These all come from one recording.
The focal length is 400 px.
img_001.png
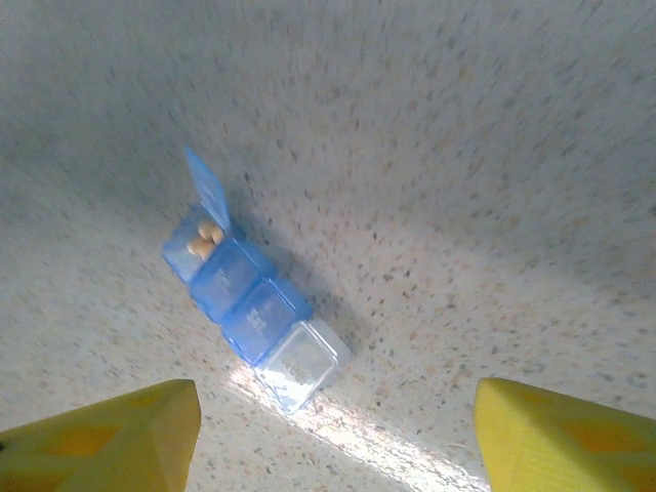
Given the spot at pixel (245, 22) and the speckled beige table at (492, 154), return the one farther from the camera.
The spot at pixel (245, 22)
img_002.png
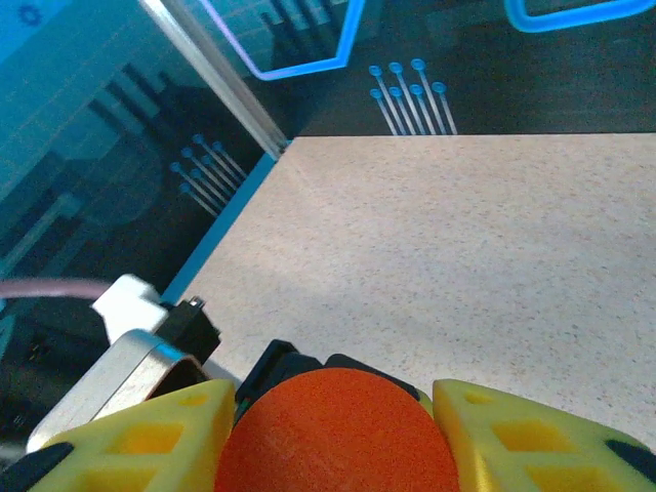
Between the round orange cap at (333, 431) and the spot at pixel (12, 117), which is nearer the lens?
The round orange cap at (333, 431)
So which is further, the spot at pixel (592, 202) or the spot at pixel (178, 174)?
The spot at pixel (178, 174)
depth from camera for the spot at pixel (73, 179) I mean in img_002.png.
65cm
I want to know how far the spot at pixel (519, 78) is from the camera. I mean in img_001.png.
17cm
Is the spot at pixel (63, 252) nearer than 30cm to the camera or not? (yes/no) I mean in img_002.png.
No
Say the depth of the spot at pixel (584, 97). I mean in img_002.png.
46cm
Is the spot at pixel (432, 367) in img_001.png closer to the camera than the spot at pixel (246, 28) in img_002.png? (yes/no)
Yes
